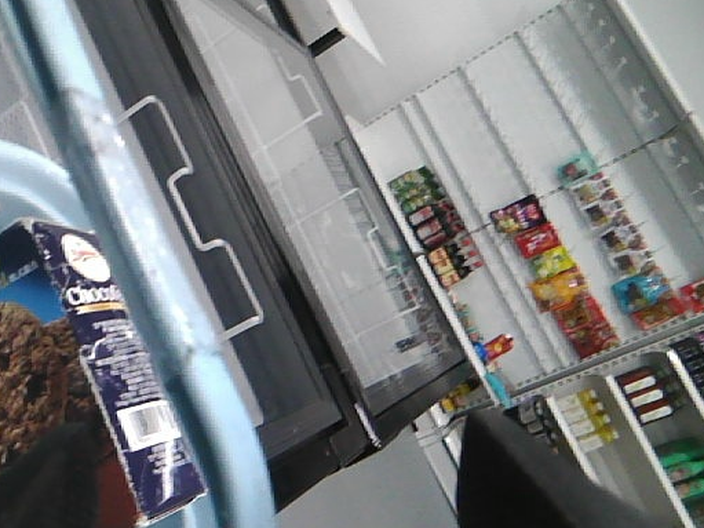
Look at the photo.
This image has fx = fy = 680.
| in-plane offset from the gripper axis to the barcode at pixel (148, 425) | left 4.5 cm; down 6.5 cm |
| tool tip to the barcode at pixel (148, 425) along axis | 11.2 cm |
